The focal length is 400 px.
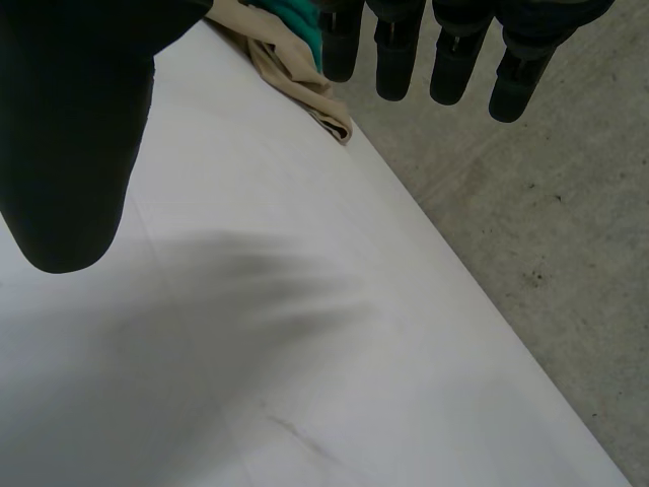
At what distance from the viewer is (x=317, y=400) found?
0.21m

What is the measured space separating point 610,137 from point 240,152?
0.51 metres

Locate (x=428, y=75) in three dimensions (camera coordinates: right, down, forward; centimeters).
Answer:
(18.6, -28.5, 68.8)

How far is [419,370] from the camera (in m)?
0.30

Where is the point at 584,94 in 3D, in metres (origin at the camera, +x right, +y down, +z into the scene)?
(0.371, -0.205, 0.557)

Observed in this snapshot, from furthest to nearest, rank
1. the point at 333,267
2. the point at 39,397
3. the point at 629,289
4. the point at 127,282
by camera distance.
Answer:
the point at 629,289 > the point at 333,267 > the point at 127,282 > the point at 39,397

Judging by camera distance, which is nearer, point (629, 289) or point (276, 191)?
point (276, 191)

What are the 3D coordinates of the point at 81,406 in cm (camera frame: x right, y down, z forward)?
(-8.0, 5.6, 13.3)

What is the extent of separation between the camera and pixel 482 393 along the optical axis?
358 mm

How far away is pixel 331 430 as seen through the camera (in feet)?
0.66

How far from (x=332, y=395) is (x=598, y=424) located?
517mm

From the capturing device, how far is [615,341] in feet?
1.74

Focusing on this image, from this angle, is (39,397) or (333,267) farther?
(333,267)

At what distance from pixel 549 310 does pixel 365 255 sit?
1.197ft

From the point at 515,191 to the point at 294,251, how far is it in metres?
0.46

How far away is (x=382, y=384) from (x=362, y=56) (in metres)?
0.67

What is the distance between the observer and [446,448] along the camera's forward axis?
0.26 metres

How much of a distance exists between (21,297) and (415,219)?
0.52m

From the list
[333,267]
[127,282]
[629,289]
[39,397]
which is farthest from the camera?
[629,289]

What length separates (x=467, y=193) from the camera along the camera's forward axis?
0.65 m

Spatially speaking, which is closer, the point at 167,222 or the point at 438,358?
the point at 167,222

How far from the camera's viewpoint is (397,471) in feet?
0.71

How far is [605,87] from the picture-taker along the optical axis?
1.784 ft
